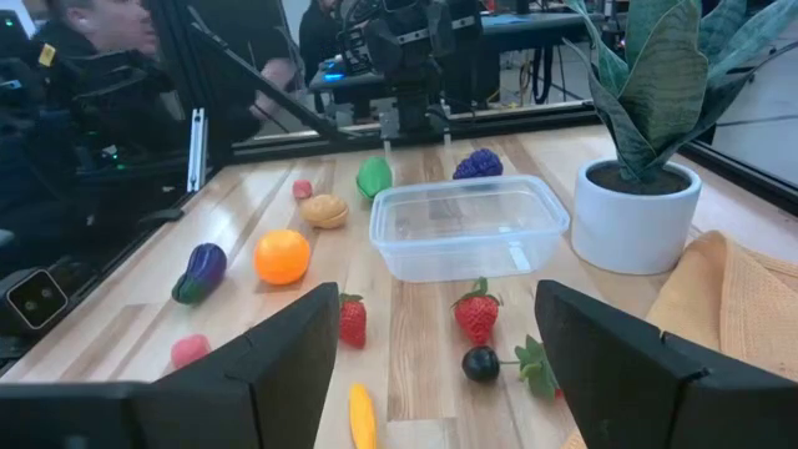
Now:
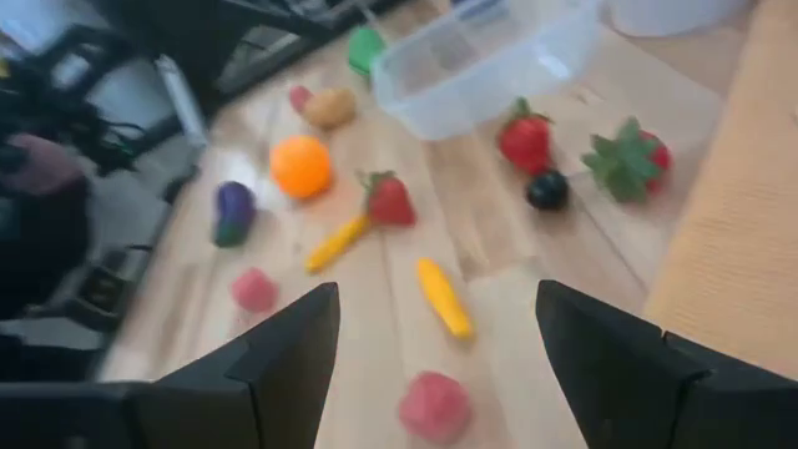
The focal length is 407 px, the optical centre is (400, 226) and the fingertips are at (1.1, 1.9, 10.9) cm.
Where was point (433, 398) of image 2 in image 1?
out of view
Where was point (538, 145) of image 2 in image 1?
[484, 322]
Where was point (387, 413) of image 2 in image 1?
out of view
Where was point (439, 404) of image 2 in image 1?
out of view
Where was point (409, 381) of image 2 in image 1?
out of view
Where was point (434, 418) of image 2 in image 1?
out of view
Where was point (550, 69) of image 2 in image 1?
[515, 259]
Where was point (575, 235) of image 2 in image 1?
[491, 410]
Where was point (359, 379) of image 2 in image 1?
out of view
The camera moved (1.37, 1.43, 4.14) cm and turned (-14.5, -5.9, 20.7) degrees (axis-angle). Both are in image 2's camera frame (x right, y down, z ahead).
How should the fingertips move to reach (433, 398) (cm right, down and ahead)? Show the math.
In image 1: out of view, so can't triangulate
Estimated depth ≈ 17.3 cm
Right of the camera = (x - centre x) · depth / focal length = (433 - 400) · 17.3 / 407 = 1.4 cm
Down from the camera = (y - centre y) · depth / focal length = (398 - 226) · 17.3 / 407 = 7.3 cm
Offset = (right, down, depth) - fingertips = (1.4, 7.3, 17.3) - (1.1, 1.9, 10.9) = (0.3, 5.4, 6.4) cm
Between the fingers? no
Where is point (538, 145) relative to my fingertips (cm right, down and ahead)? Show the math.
In image 1: (484, 322)
Lens distortion: small
With the camera's turn undone = (484, 322) rotated by (14.5, 5.9, -20.7) degrees = (537, 177)
Parallax in y = 177 - 145 = 32 px
Pixels from centre = 177 - 226 = -49 px
Depth = (focal length · move down - pixels from centre · move ahead) / parallax = (407 · 1.43 - (-49) · 4.14) / 32 = (582.01 - (-202.86)) / 32 = 784.87 / 32 = 24.5 cm
Right of the camera = (x - centre x) · depth / focal length = (538 - 400) · 24.5 / 407 = 8.3 cm
Down from the camera = (y - centre y) · depth / focal length = (145 - 226) · 24.5 / 407 = -4.9 cm
Offset = (right, down, depth) - fingertips = (8.3, -4.9, 24.5) - (1.1, 1.9, 10.9) = (7.2, -6.8, 13.6) cm
Between the fingers? no
